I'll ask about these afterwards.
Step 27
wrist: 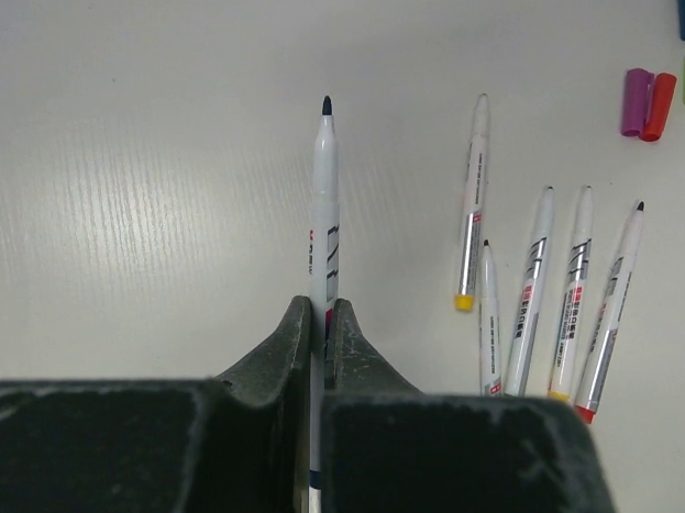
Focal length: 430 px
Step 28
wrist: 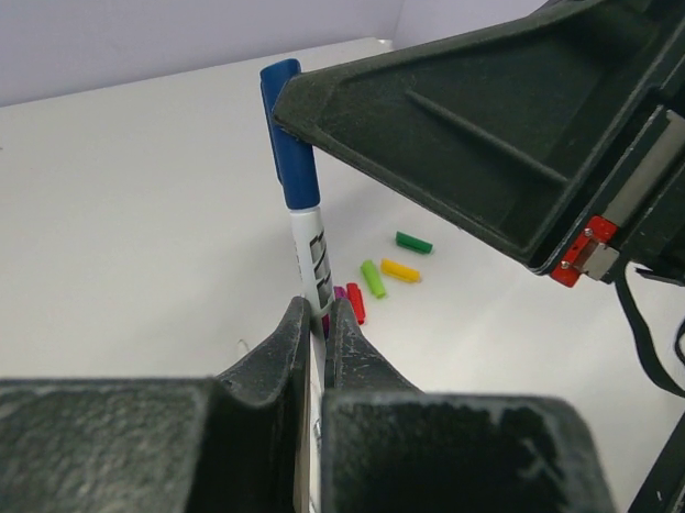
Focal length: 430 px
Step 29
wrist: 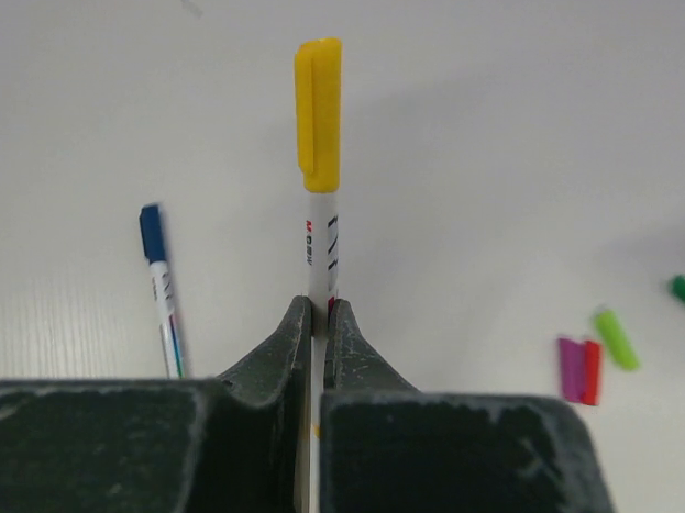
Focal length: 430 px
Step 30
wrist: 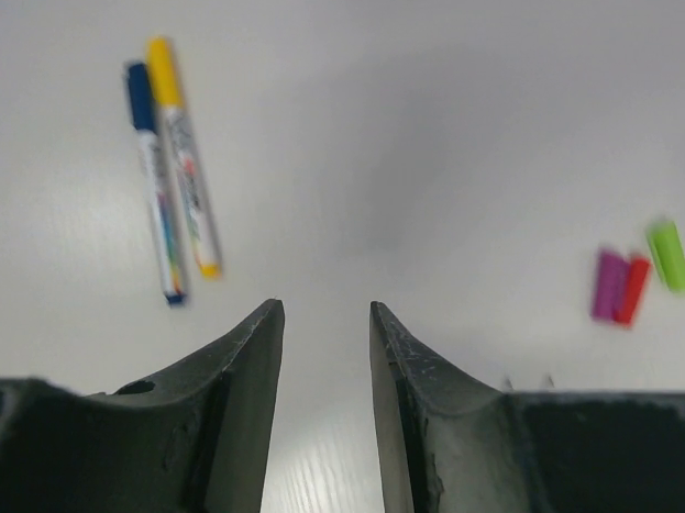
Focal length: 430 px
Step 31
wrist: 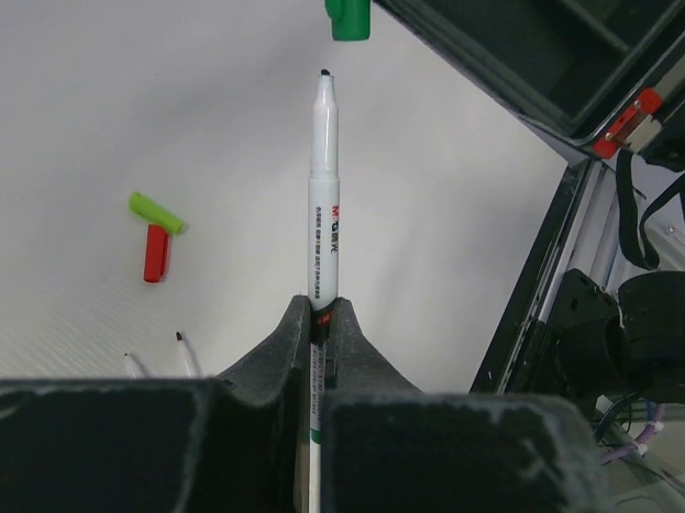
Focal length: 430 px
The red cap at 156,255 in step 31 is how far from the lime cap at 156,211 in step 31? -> 35 millimeters
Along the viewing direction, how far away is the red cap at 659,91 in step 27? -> 261 millimeters
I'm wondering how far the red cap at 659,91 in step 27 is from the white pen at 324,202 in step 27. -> 248 millimeters
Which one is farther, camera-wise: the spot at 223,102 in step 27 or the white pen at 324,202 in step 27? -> The spot at 223,102 in step 27
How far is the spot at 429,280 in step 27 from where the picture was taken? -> 240 millimeters
